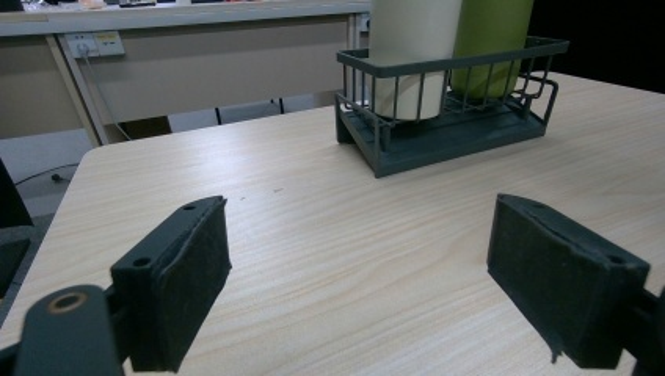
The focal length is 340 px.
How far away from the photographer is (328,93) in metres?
1.97

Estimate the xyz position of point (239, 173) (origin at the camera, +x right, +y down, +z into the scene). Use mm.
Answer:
(-98, -16, 358)

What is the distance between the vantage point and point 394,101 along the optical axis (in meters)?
0.31

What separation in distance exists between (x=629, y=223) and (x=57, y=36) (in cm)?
160.0

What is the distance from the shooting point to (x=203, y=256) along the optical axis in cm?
8.1

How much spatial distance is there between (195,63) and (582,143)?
140.5 centimetres

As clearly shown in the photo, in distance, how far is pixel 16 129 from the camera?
1274 millimetres

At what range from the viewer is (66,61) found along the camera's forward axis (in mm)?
1221

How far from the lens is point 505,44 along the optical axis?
0.35 meters

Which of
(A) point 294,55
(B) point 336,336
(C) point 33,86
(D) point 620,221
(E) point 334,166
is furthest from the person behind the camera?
(A) point 294,55

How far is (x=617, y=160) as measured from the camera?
363 mm

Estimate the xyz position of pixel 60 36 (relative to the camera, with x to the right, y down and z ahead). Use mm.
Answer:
(-949, -529, 1179)

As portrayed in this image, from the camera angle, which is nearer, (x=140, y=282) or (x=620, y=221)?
(x=140, y=282)

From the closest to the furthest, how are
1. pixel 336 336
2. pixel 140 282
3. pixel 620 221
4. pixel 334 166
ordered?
pixel 140 282 < pixel 336 336 < pixel 620 221 < pixel 334 166

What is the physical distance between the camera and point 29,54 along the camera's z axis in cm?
117.6

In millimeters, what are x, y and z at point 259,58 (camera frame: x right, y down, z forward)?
(-321, -574, 1503)

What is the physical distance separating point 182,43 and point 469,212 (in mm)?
1413

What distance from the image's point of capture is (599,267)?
6.3 centimetres

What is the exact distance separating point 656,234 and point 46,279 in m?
0.45

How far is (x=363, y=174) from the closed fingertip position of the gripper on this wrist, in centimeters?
23.5

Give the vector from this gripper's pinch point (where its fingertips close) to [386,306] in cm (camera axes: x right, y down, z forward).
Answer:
(2.3, 6.4, 9.2)

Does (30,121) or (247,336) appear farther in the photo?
(30,121)

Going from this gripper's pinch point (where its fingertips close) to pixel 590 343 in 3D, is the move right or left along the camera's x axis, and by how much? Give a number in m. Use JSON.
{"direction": "right", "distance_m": 0.042}

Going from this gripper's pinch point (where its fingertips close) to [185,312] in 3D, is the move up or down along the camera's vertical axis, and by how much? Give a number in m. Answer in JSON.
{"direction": "down", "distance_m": 0.019}

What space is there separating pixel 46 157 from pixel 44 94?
0.79 m

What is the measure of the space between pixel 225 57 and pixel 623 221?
1.48 metres

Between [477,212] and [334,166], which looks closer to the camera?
[477,212]
